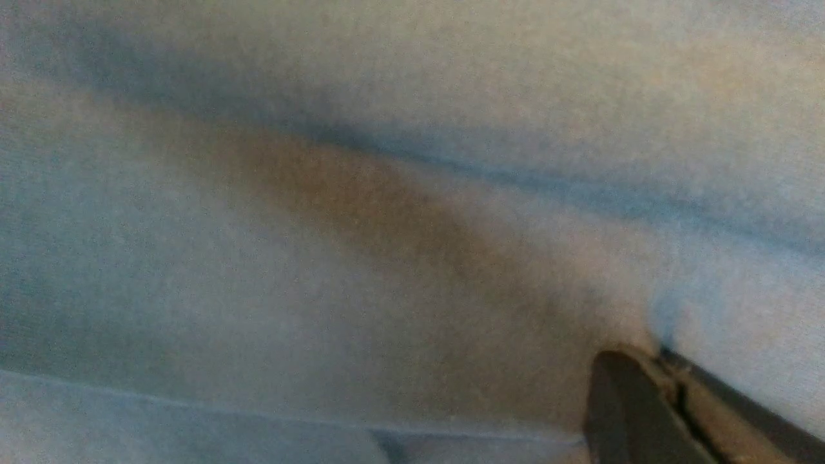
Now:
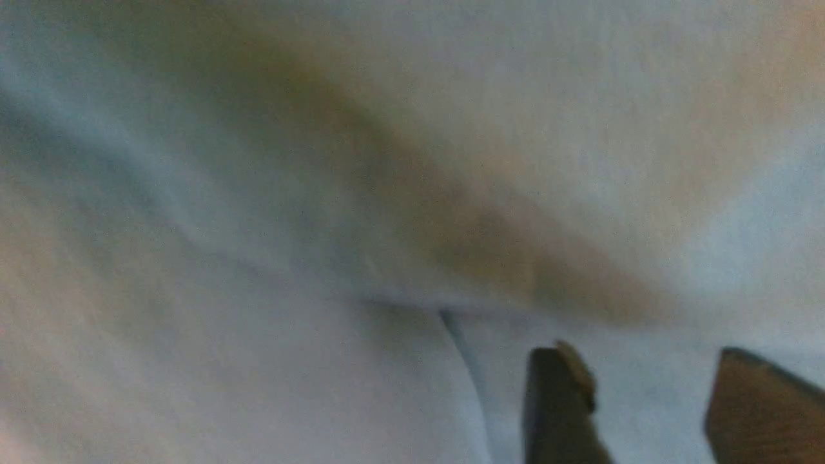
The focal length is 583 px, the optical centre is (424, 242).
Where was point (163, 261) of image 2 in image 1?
out of view
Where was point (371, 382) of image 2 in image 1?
out of view
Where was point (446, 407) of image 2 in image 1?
out of view
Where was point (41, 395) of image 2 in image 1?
out of view
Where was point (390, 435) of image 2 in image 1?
out of view
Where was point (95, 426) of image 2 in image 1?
out of view
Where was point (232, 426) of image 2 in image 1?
out of view
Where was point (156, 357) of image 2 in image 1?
out of view
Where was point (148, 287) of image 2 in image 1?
out of view
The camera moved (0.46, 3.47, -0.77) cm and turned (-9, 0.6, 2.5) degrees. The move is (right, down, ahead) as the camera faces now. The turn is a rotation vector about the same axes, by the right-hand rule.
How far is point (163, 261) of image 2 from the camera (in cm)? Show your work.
Same point in image 1: out of view, so can't triangulate
Depth by eye ≈ 14.3 cm
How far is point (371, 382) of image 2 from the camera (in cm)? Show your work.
Same point in image 1: out of view, so can't triangulate
Depth by eye ≈ 15.8 cm
